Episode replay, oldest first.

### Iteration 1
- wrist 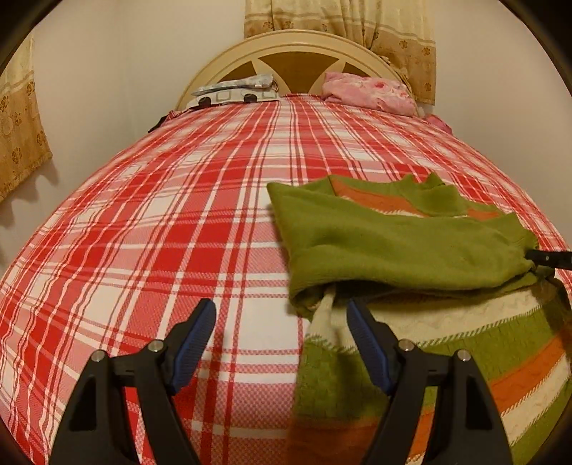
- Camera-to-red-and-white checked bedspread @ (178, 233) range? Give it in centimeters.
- Around 22.8 cm.

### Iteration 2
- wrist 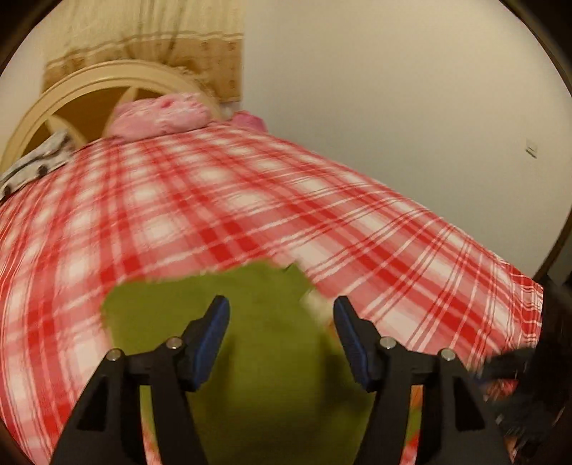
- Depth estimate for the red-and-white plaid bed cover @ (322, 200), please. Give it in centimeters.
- Around 45.6 cm.
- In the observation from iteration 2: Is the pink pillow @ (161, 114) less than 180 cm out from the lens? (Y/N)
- Y.
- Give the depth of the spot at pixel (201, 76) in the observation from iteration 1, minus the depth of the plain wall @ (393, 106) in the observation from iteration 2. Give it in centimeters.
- 24.2 cm.
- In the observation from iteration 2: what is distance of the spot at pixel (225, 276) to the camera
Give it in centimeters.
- Around 26.2 cm.
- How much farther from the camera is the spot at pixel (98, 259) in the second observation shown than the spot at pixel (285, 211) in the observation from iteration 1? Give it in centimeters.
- 7.0 cm.
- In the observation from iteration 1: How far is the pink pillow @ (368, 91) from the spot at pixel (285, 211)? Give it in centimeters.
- Around 123.5 cm.
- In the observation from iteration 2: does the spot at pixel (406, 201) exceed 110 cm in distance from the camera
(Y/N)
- N.
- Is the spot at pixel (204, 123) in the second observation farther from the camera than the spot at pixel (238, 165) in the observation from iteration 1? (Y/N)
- Y.
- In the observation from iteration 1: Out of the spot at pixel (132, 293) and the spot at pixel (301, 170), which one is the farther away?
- The spot at pixel (301, 170).
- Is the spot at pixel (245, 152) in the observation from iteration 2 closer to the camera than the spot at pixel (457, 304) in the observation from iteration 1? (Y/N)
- N.
